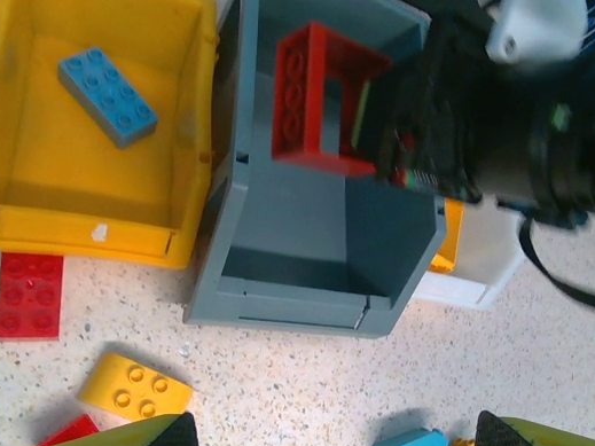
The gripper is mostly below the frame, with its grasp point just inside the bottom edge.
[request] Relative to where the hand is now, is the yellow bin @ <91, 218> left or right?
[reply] Left.
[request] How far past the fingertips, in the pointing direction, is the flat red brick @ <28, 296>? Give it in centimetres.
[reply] 15.2 cm.
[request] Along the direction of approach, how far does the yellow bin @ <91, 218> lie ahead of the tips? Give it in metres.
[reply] 0.177 m.
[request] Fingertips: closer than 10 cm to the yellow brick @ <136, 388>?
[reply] No.
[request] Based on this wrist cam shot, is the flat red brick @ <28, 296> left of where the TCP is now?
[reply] Yes.
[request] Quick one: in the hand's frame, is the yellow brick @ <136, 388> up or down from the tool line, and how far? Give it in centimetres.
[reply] Down 11.3 cm.
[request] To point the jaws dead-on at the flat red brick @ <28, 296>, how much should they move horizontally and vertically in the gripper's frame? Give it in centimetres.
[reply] Left 18.0 cm, then down 5.5 cm.
